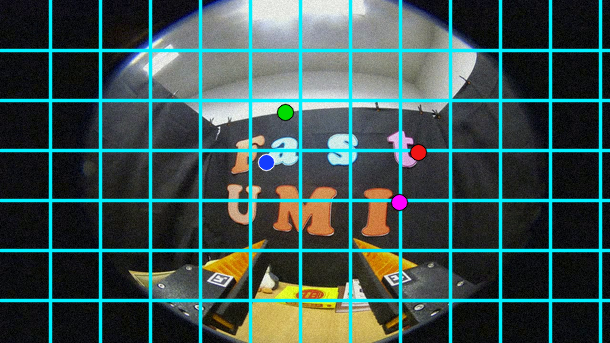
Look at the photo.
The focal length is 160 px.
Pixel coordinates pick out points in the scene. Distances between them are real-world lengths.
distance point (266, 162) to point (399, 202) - 92 cm
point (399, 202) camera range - 78 cm
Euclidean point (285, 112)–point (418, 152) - 111 cm
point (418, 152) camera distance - 82 cm
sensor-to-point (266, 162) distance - 107 cm
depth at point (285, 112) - 124 cm
